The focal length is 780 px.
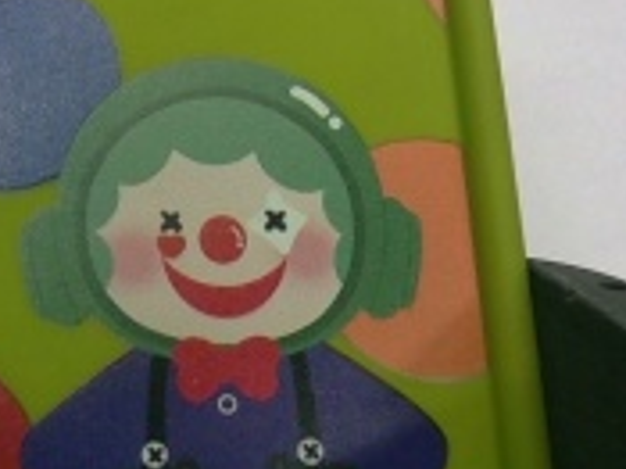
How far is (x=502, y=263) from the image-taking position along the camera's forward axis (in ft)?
0.301

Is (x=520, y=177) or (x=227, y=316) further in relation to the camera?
(x=520, y=177)

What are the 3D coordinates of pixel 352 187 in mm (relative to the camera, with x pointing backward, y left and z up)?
(-92, -4, 5)

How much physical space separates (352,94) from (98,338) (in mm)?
41

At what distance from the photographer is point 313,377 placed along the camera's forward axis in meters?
0.086

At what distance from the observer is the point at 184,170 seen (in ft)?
0.286

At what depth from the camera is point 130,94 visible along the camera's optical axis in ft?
0.288

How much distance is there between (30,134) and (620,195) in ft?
0.507

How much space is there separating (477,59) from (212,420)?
0.052 meters

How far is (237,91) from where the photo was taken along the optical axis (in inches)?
3.58

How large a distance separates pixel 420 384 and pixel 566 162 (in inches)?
5.06

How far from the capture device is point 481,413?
0.294 feet

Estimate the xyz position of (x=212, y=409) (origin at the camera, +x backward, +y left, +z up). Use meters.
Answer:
(-0.083, 0.011, -0.019)

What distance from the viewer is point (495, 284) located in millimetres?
91

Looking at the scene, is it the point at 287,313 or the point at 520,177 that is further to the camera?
the point at 520,177

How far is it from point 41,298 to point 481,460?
5.1 cm

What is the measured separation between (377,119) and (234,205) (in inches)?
0.79

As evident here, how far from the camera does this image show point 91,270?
0.083 meters

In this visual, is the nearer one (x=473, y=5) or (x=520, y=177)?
(x=473, y=5)

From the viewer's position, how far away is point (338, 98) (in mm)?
94

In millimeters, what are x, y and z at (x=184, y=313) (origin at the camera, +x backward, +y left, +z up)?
(-85, 14, -9)
